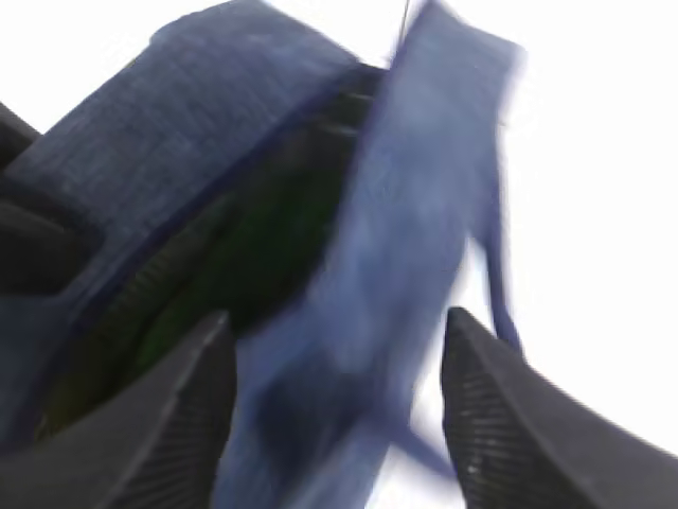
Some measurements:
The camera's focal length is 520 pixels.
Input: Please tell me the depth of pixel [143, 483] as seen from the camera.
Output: The distance between the lens and pixel [143, 483] is 66 mm.
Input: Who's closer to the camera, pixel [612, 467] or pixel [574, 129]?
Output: Between pixel [612, 467] and pixel [574, 129], the one closer to the camera is pixel [612, 467].
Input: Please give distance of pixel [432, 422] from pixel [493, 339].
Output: Going straight from pixel [432, 422] to pixel [493, 339] covers 235 mm.
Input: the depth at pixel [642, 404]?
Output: The z-distance from the camera to pixel [642, 404] is 332 mm.
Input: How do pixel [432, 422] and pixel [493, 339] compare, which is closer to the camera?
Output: In the comparison between pixel [432, 422] and pixel [493, 339], the closer to the camera is pixel [493, 339].
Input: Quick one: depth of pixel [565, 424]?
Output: From the lens, pixel [565, 424] is about 74 mm away.
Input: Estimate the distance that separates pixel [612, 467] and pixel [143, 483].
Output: The vector from pixel [612, 467] to pixel [143, 483] has a length of 58 mm.
